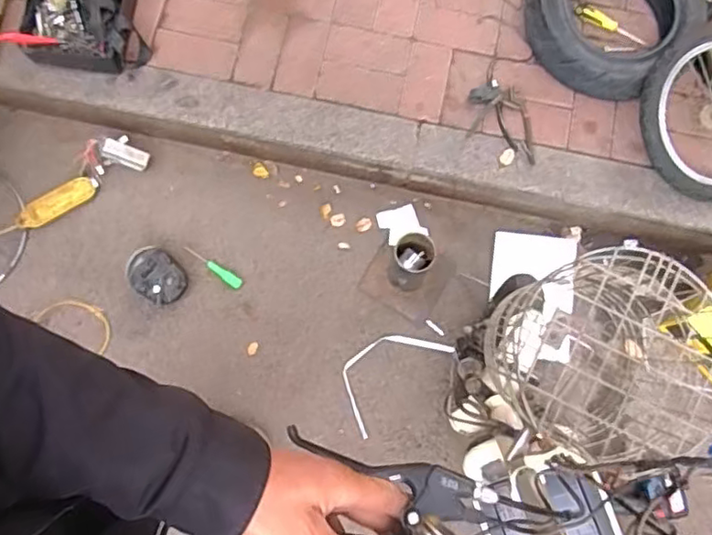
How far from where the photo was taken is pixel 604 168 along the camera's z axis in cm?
139.0

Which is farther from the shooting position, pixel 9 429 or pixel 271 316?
pixel 271 316

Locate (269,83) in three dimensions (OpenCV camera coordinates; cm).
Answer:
(-20.1, -42.6, 142.3)

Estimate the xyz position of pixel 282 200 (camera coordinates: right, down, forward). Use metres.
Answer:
(-0.180, -0.164, 1.496)

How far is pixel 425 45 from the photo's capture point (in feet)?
4.75

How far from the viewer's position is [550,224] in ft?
4.87

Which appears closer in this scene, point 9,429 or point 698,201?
point 9,429

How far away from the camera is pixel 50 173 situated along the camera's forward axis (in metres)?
1.48

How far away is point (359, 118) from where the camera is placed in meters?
1.41

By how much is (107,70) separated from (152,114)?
0.14 metres

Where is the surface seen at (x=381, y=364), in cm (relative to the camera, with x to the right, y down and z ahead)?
(5.8, 22.3, 141.6)

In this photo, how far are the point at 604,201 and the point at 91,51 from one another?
3.918ft

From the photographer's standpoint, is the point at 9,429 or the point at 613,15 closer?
the point at 9,429

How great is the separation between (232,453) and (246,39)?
4.117 feet

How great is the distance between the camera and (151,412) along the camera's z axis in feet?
1.20

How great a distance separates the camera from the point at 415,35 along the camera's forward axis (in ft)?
4.77

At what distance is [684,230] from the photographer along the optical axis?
1390 millimetres

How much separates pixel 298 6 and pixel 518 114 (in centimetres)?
57.9

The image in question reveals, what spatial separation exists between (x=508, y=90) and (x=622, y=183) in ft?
1.10

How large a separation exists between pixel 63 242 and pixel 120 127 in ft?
0.99

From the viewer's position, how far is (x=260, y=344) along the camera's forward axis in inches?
55.73
